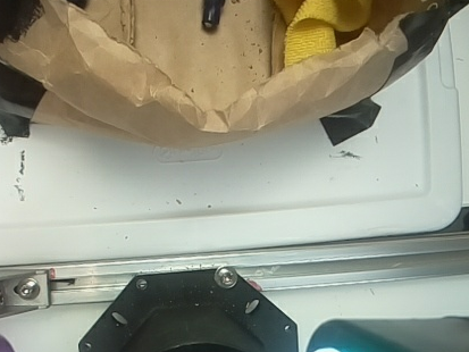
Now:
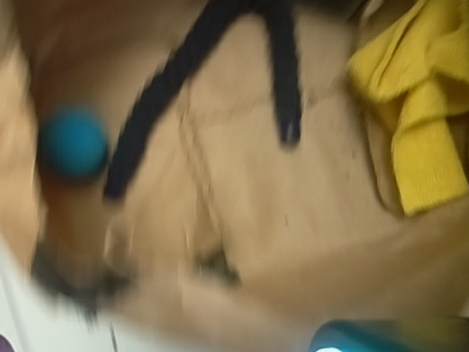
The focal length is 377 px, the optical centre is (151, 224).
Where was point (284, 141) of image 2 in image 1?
[205, 22]
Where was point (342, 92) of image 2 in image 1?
out of view
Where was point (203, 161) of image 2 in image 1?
[135, 22]
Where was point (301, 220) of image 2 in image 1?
[203, 90]
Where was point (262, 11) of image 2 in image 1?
out of view
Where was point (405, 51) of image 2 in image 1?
out of view
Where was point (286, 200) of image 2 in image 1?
[195, 71]
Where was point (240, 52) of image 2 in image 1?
out of view
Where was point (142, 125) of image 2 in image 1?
out of view
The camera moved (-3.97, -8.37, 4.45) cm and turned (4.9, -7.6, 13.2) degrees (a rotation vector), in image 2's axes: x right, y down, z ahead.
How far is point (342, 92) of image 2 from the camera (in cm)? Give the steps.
In image 1: out of view, so can't triangulate
Depth ≈ 23.1 cm
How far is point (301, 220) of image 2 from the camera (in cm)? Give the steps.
In image 1: (203, 90)
Lens distortion: small
Corrected for the turn = (203, 90) rotated by (-4.9, 7.6, -13.2) degrees = (224, 109)
Disparity in y = 109 − 220 = -111 px
Pixels from centre = 109 − 224 = -115 px
Depth = (focal length × move down − pixels from centre × move ahead) / disparity = (377 × (-8.37) − (-115) × 4.45) / (-111) = (-3155.49 − (-511.75)) / (-111) = -2643.74 / (-111) = 23.8 cm
